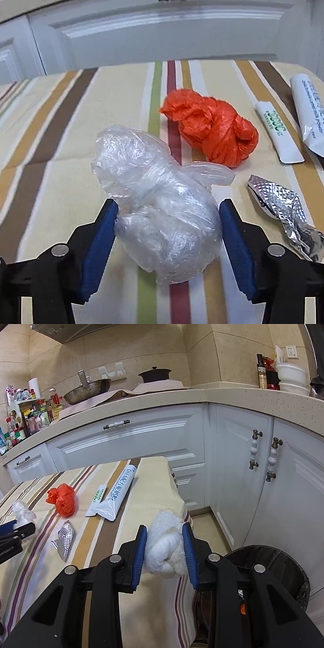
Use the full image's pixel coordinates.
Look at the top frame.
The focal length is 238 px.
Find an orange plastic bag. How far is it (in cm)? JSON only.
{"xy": [213, 130], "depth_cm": 17.5}
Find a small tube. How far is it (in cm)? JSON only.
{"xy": [277, 136], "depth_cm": 20.7}
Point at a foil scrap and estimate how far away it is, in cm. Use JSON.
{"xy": [284, 209], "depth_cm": 14.4}
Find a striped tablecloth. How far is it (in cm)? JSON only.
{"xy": [14, 167], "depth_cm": 21.1}
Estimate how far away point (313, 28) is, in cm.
56.8
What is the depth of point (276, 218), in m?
0.144
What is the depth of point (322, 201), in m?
0.159
